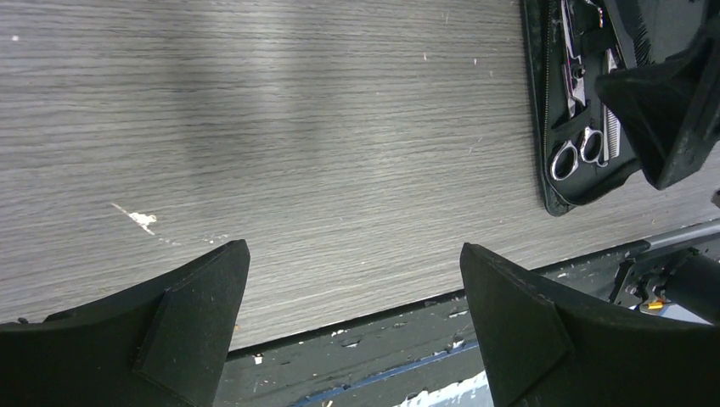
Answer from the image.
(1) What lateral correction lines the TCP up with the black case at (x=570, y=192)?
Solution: right: 17.0 centimeters
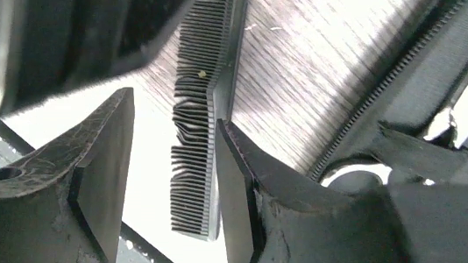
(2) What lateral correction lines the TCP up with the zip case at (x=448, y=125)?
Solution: right: 10.1 centimeters
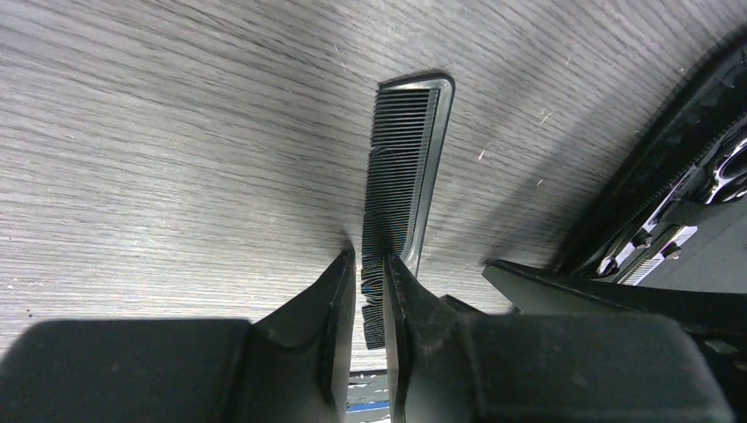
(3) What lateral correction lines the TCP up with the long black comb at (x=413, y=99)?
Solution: right: 1.4 centimeters
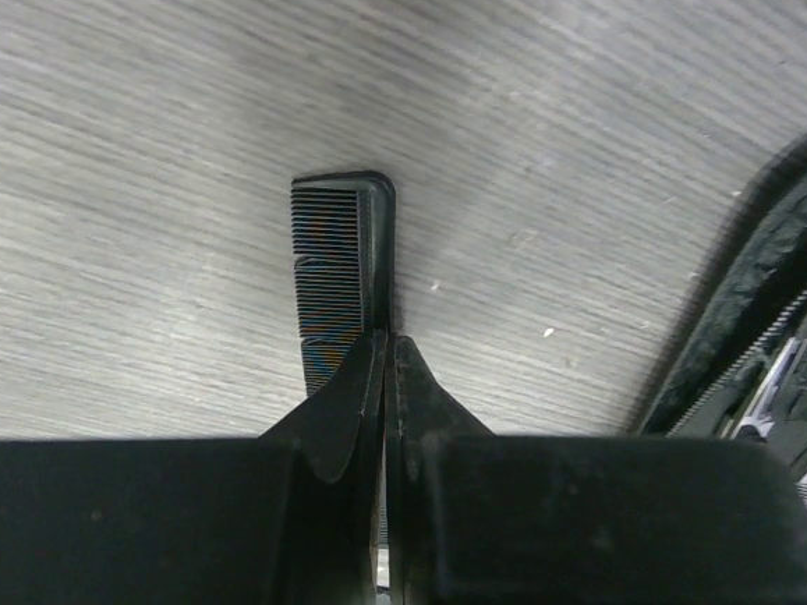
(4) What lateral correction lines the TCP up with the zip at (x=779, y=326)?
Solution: right: 9.4 centimeters
